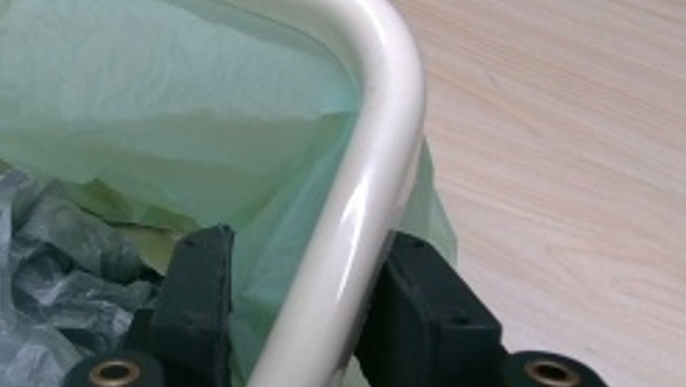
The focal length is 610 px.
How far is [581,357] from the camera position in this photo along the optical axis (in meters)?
0.232

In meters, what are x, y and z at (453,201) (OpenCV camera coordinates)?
(0.044, 0.004, 0.260)

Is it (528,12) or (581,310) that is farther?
(528,12)

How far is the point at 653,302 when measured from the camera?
0.813ft

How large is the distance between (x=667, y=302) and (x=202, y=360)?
228mm

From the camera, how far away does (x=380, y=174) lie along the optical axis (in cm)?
7.3

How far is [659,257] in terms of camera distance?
25.8cm

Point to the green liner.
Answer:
(6, 98)

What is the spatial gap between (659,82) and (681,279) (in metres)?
0.100

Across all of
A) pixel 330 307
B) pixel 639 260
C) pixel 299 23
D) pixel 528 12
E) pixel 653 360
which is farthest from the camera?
pixel 528 12

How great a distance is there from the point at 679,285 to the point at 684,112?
87 mm

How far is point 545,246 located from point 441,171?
50 millimetres

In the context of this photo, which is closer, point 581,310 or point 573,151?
point 581,310

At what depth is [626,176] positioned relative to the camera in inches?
10.88

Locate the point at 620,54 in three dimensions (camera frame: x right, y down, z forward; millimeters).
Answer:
(128, -65, 312)

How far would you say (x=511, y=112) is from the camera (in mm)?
287

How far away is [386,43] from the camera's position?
0.267ft

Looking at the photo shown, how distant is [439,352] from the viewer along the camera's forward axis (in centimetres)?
7.0
